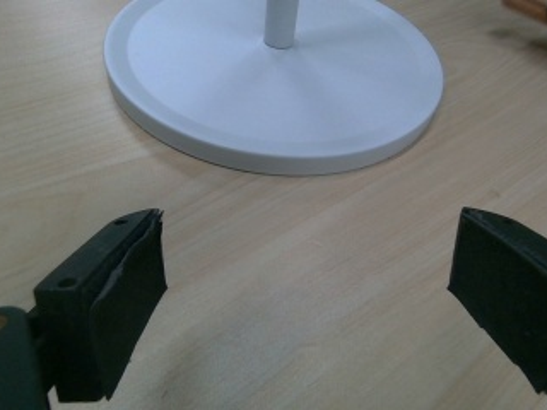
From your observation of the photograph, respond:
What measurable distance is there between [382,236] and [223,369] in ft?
0.287

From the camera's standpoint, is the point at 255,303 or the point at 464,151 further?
the point at 464,151

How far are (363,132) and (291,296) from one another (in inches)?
3.74

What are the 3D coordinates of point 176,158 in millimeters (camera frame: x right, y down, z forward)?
(-47, -23, 182)

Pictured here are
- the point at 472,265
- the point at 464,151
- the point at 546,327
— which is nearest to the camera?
the point at 546,327

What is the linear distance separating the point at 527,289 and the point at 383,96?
0.160 m

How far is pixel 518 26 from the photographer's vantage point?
311mm

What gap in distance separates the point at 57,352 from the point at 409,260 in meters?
0.136

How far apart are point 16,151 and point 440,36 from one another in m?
0.294

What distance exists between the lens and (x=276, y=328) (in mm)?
136

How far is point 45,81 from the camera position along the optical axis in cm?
20.8

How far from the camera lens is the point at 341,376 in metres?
0.128

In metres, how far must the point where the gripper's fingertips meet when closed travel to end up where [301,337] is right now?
0.046

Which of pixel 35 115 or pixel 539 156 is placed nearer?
pixel 35 115

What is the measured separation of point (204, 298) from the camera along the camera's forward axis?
14.0 centimetres

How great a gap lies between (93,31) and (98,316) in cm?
23.8

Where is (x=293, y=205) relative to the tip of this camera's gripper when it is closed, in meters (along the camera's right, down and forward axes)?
(0.000, -0.007, 0.058)

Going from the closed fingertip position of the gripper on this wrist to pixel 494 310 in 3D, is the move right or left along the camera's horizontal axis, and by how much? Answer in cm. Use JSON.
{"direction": "right", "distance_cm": 4.0}

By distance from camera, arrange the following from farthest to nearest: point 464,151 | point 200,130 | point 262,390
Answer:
point 464,151 > point 200,130 > point 262,390

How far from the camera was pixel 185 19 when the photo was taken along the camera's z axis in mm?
238

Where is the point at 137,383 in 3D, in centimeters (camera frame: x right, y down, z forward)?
(-4.5, 5.9, 12.1)

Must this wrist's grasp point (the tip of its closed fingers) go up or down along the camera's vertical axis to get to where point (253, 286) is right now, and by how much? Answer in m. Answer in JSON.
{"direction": "down", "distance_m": 0.024}

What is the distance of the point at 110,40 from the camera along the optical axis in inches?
8.48

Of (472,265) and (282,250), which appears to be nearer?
(472,265)

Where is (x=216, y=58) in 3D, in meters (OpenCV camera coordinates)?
(-0.033, -0.085, 0.216)

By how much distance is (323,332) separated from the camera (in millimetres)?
137

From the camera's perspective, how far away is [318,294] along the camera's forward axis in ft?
0.479
